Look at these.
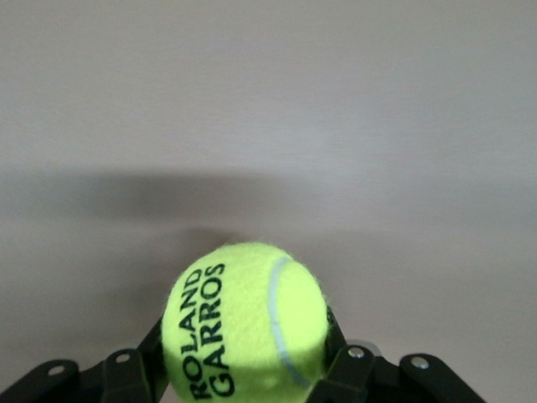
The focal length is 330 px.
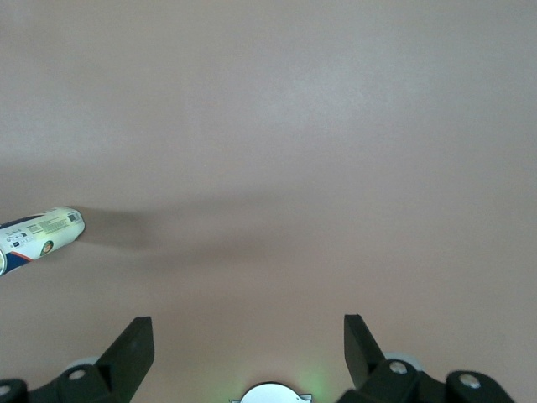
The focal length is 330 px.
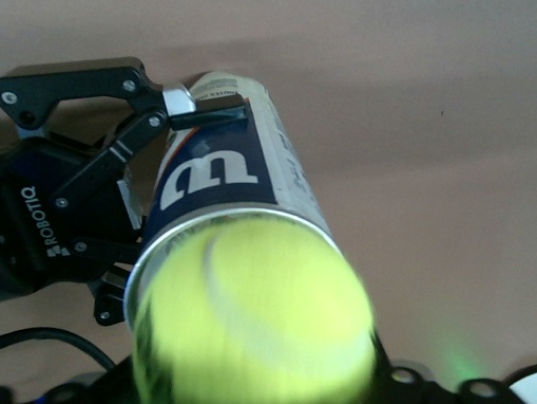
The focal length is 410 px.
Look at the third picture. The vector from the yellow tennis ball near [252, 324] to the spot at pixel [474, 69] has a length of 0.317m.
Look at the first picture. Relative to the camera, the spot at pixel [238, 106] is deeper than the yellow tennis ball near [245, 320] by 0.101m.
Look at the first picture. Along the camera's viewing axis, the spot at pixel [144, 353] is 0.118m out.
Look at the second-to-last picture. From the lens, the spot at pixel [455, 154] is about 0.619m away.
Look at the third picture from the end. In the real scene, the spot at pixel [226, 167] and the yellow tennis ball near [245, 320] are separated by 0.122m, point to point.
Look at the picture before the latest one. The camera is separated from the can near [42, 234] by 0.538m.
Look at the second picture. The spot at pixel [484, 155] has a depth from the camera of 0.618m.
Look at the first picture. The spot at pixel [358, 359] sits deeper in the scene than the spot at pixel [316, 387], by 0.021m.
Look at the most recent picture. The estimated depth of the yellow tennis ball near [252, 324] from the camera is 0.102m.
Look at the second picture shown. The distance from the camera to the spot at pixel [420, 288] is 0.673m.
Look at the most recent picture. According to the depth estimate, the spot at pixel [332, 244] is 0.129m from the camera.
